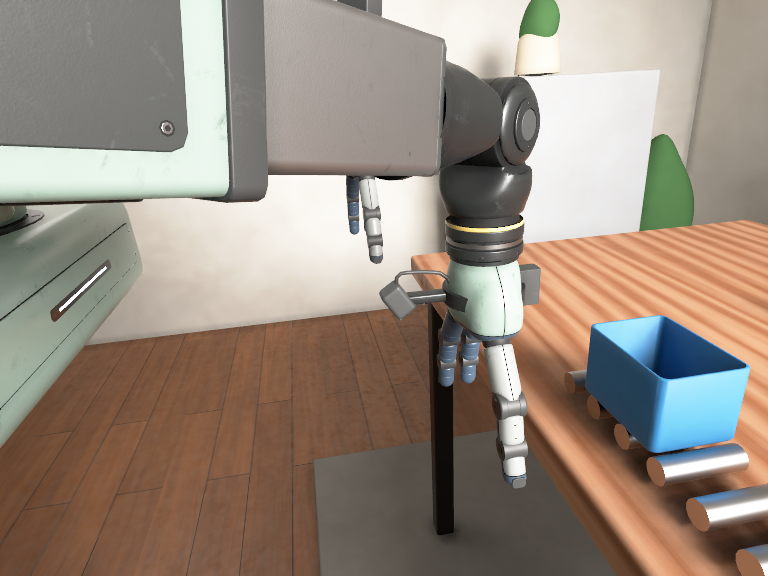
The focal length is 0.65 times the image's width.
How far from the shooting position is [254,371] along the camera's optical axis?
2.311 m

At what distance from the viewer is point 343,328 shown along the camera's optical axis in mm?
2679

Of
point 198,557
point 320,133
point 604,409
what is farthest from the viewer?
point 198,557

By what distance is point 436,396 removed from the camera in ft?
4.020

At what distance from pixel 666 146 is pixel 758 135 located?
1.890 feet

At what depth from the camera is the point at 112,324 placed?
8.685 feet

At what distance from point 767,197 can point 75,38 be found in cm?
299.6

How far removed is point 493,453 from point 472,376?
4.225 ft

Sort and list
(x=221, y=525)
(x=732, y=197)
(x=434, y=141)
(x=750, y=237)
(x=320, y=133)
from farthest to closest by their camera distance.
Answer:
1. (x=732, y=197)
2. (x=221, y=525)
3. (x=750, y=237)
4. (x=434, y=141)
5. (x=320, y=133)

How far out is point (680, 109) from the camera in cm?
276.8

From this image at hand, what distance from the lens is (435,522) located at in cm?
139.2

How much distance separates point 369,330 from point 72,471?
1.403 meters

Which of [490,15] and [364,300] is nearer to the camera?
[490,15]

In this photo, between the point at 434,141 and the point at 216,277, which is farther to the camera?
the point at 216,277

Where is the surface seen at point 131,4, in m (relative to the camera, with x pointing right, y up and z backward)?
(-0.070, 0.078, -0.139)

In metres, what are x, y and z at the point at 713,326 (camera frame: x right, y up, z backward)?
(0.506, -0.059, -0.775)

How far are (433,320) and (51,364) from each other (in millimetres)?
907

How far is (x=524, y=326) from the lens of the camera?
0.811 meters

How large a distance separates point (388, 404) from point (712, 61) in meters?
2.441

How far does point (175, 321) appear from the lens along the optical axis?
270.0 cm

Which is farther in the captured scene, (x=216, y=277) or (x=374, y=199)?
(x=216, y=277)

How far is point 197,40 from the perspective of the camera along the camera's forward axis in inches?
6.13

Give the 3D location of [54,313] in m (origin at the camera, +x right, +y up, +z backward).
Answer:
(-0.202, -0.016, -0.309)
